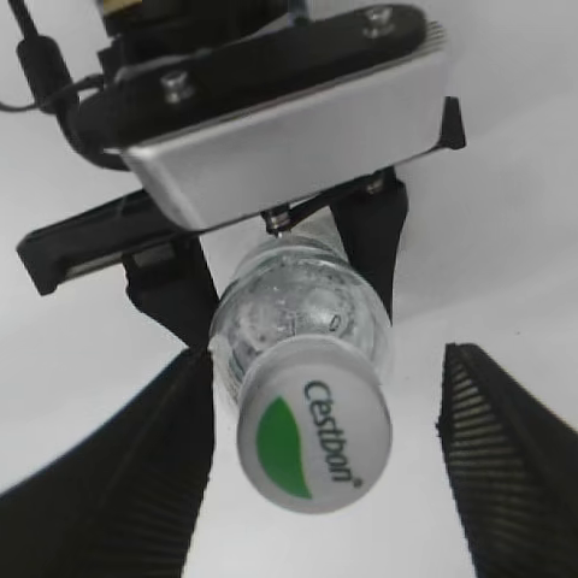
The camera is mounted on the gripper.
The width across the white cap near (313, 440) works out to 29 millimeters.
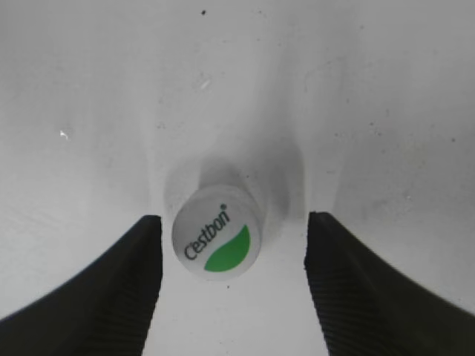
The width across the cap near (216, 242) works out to 32 millimeters.
